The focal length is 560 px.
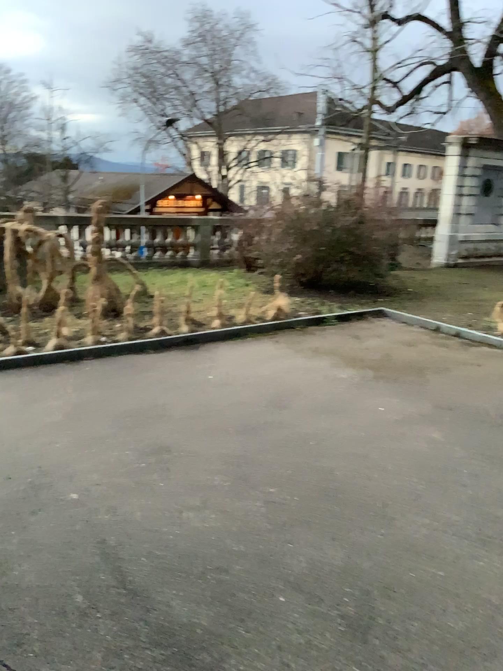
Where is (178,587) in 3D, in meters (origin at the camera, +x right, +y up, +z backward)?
(-0.28, -1.02, -2.19)

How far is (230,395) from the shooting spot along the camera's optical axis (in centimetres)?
421

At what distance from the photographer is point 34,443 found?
3.33 meters

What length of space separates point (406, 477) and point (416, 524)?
17.8 inches

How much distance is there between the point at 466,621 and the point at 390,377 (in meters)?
2.77

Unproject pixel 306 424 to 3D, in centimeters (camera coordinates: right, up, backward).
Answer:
(38, -65, -375)

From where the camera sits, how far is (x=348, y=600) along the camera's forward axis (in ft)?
7.06

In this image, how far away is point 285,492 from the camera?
2898mm

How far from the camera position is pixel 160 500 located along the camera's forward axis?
2.78 m

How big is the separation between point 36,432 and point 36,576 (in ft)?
4.57

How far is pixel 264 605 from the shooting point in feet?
6.93

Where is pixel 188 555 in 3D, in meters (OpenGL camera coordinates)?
(-0.26, -0.97, -2.37)

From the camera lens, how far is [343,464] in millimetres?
3225

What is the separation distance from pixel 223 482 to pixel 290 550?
64cm

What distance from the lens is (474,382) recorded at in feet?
15.3

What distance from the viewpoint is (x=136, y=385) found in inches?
171

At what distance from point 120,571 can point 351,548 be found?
995mm

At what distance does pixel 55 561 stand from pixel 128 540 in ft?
1.03
